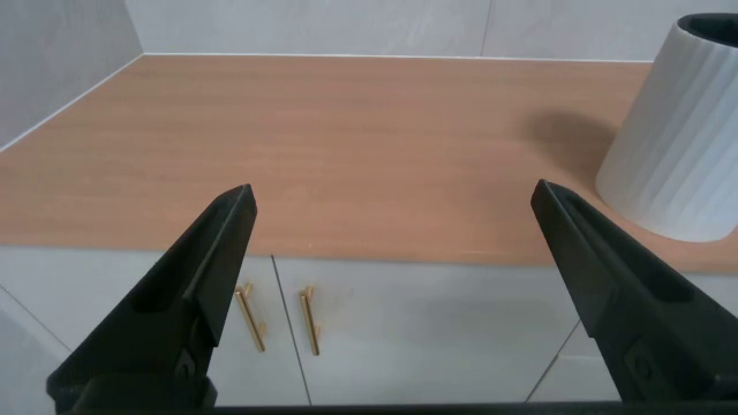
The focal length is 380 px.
Query: Where along the depth axis is the spot at pixel (59,253), counting from the camera?
(a) 27.6 cm
(b) 43.7 cm
Result: (b)
Query: Figure out whether the spot at pixel (662,239) or the spot at pixel (102,168) is nearer the camera.
(a) the spot at pixel (102,168)
(b) the spot at pixel (662,239)
Result: (b)
Query: What's the z-distance of the spot at pixel (543,301) from the camera?
(a) 32.4 cm
(b) 46.4 cm
Result: (b)
Query: How much distance separates the camera from the spot at pixel (354,297)?
(a) 47.5 cm
(b) 20.6 cm
(c) 13.6 cm
(d) 31.3 cm
Result: (a)
Query: From this vantage point, how far off is the spot at pixel (525,308)?
(a) 47.7 cm
(b) 32.1 cm
(c) 70.9 cm
(d) 21.6 cm
Result: (a)
Query: What's the camera's distance to the spot at pixel (535,332)?
(a) 172.9 cm
(b) 78.2 cm
(c) 52.6 cm
(d) 116.3 cm
Result: (c)
